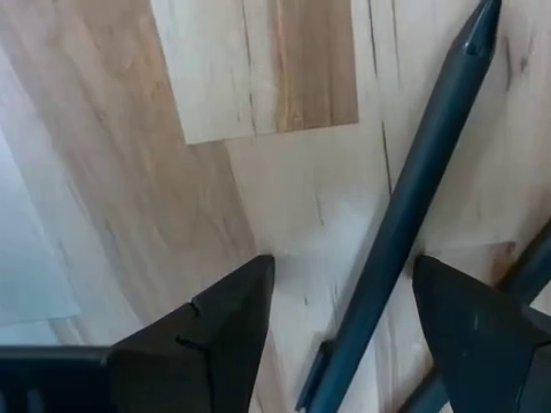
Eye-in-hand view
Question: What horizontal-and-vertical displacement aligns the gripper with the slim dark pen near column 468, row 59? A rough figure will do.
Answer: 23 millimeters to the right; 59 millimeters up.

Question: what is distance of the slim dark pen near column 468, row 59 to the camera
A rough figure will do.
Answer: About 80 millimeters.

